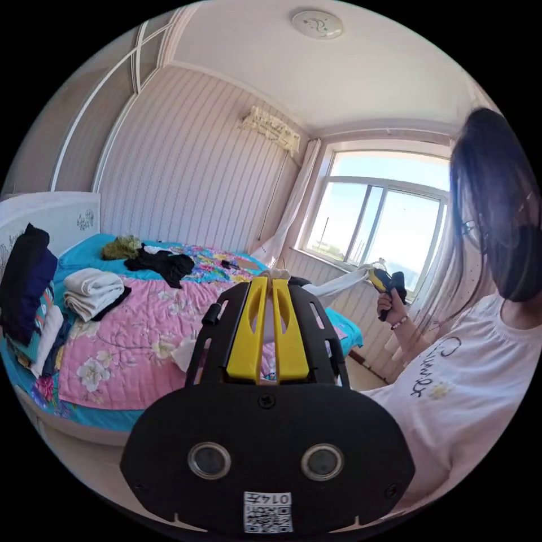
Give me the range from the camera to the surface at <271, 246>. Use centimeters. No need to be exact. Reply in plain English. The surface at <271, 246> is at a depth of 272 cm.
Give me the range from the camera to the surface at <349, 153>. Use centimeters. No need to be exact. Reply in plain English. The surface at <349, 153> is at a depth of 213 cm.
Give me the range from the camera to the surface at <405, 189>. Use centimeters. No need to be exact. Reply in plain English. The surface at <405, 189> is at a depth of 149 cm.
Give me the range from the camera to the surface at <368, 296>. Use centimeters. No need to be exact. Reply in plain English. The surface at <368, 296> is at a depth of 173 cm.
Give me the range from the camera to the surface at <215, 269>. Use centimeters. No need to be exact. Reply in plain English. The surface at <215, 269> is at a depth of 159 cm.
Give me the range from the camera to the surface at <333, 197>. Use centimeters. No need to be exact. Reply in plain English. The surface at <333, 197> is at a depth of 239 cm.
